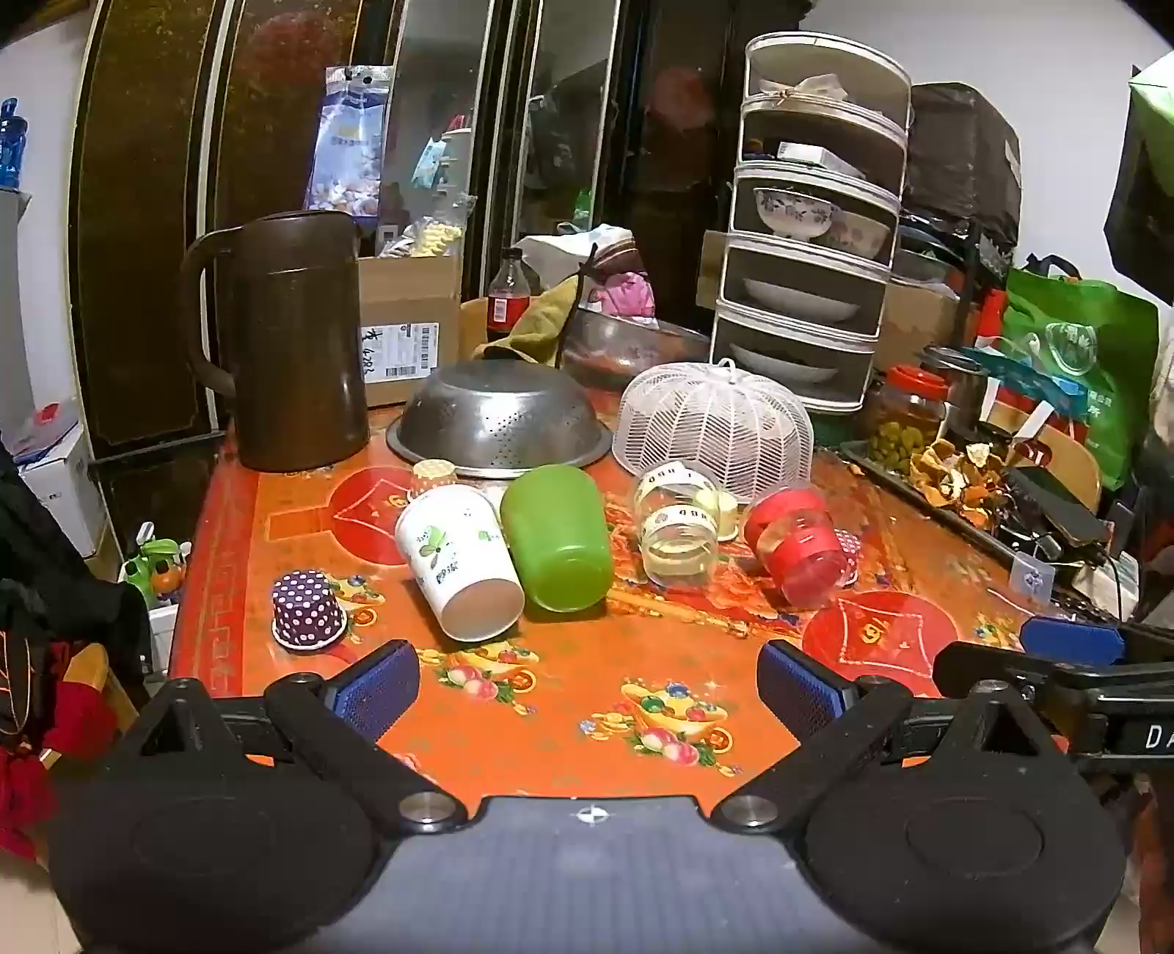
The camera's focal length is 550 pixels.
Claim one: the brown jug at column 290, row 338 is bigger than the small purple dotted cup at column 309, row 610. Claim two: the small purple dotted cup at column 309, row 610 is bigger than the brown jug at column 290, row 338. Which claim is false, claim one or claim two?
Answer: claim two
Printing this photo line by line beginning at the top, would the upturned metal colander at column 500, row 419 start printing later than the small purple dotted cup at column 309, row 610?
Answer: no
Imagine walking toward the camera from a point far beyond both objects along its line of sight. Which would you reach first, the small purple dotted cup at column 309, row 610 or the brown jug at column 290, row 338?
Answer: the brown jug
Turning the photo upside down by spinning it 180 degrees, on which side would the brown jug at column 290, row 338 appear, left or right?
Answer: right
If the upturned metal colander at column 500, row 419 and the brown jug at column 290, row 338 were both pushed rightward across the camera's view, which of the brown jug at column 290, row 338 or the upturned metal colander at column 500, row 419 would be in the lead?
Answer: the upturned metal colander
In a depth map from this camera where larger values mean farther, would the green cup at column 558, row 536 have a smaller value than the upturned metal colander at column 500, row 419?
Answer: yes
